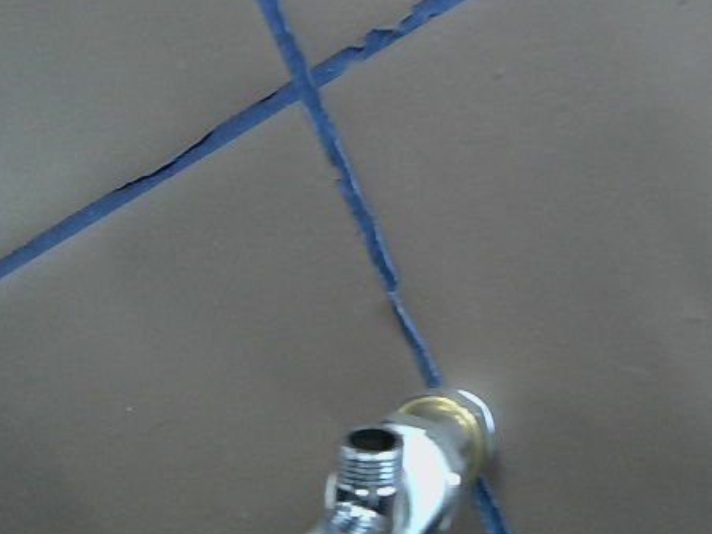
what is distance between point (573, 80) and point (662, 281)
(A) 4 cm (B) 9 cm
B
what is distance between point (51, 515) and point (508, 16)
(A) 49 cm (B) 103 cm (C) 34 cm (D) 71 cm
C
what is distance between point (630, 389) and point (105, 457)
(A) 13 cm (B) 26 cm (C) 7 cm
B
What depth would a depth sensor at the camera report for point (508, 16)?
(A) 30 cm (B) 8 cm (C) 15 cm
A
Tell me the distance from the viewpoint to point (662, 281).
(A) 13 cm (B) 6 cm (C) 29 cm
C
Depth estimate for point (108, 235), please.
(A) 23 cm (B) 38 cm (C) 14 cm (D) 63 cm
B
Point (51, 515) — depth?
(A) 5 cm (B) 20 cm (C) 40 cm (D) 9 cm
C
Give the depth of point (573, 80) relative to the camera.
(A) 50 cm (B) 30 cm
B
